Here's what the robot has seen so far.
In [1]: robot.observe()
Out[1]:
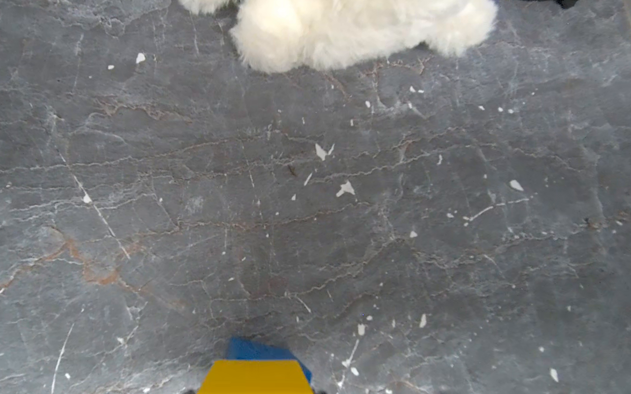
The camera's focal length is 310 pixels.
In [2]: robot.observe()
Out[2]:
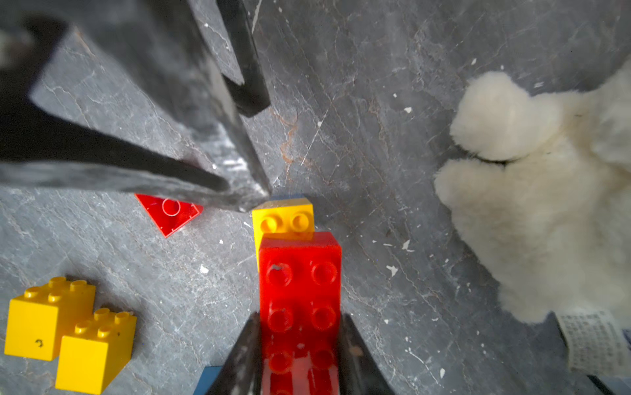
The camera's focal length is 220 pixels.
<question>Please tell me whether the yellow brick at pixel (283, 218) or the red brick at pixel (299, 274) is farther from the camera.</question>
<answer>The yellow brick.</answer>
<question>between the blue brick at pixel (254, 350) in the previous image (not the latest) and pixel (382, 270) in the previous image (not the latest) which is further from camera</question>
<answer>Pixel (382, 270) in the previous image (not the latest).</answer>
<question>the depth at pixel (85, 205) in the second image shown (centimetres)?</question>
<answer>18.1 cm.</answer>
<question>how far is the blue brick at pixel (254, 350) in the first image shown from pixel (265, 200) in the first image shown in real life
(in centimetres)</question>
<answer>7.2 cm.</answer>
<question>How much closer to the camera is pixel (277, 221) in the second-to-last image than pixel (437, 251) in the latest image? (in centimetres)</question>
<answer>3.3 cm.</answer>
